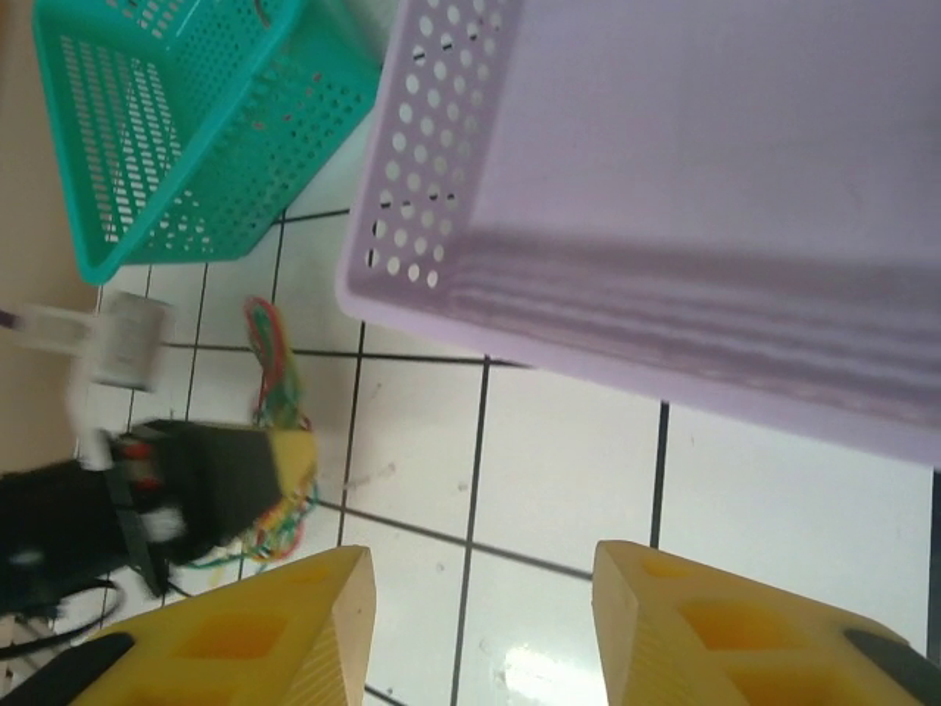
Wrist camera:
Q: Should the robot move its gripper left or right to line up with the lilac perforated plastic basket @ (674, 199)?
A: Right.
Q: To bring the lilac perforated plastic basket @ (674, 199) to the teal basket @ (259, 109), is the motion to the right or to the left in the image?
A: Left.
